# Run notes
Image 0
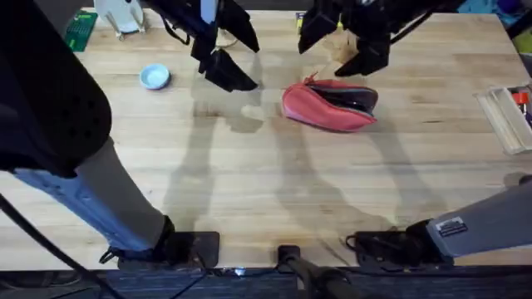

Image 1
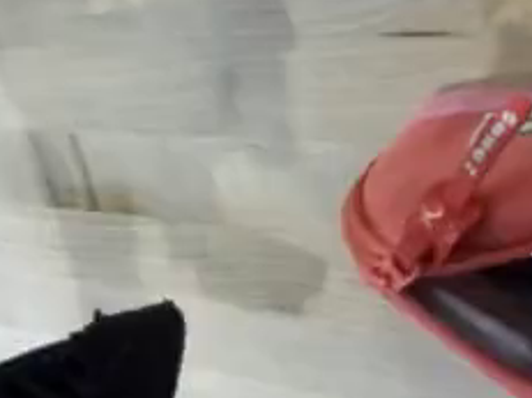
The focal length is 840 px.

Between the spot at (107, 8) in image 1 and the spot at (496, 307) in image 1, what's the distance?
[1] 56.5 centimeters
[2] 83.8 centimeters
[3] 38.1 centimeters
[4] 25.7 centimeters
4
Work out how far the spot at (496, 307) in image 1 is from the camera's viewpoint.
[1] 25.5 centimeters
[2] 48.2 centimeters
1
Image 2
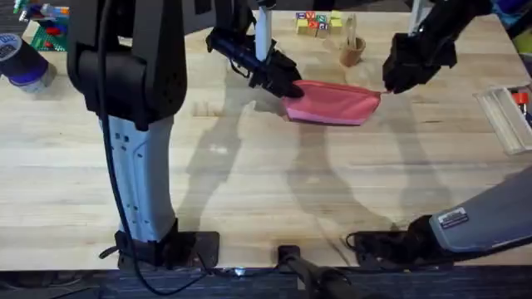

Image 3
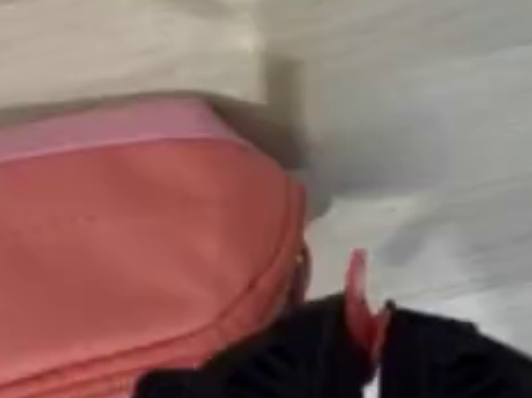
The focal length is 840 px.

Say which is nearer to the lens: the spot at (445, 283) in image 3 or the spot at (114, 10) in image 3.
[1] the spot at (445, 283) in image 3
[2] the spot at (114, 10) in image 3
2
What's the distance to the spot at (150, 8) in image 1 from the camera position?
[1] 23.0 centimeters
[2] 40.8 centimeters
2
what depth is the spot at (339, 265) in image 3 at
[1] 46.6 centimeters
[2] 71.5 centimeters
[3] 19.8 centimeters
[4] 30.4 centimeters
4
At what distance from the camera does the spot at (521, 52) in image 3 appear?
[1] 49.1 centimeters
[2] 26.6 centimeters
2
